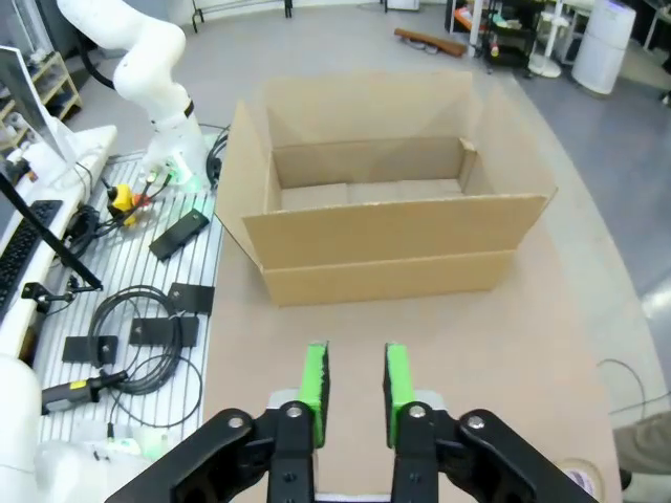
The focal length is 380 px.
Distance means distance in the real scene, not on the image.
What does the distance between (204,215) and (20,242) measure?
0.54 metres

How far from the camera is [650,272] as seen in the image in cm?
155.2

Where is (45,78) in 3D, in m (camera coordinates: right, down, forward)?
(-2.579, -1.629, 2.374)

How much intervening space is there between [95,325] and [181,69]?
2.89 meters

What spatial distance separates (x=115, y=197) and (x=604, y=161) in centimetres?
265.0

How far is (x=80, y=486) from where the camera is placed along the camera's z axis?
34.3cm

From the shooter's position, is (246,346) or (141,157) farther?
(141,157)

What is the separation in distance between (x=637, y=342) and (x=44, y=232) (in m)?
2.14

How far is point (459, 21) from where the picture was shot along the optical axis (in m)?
2.78

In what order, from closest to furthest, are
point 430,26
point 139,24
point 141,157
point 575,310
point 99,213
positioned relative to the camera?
point 575,310 < point 139,24 < point 99,213 < point 141,157 < point 430,26

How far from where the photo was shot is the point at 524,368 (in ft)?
1.64

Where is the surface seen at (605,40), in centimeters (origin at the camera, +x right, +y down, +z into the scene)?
(209.1, -172.0, 205.3)

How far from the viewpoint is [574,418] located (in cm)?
44.6

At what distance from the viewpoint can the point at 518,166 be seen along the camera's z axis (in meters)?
0.48

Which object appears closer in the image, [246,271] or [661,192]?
[246,271]

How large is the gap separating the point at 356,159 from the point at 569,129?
232.6cm

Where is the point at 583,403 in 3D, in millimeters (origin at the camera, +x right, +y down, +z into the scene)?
(367, 212, 455)

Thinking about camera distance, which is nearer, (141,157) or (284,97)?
(284,97)

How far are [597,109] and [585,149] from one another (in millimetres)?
689

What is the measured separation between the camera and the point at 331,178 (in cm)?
70.2

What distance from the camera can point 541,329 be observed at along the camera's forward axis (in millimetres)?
528

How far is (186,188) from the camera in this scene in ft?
3.04

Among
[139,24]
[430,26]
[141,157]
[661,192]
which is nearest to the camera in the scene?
[139,24]
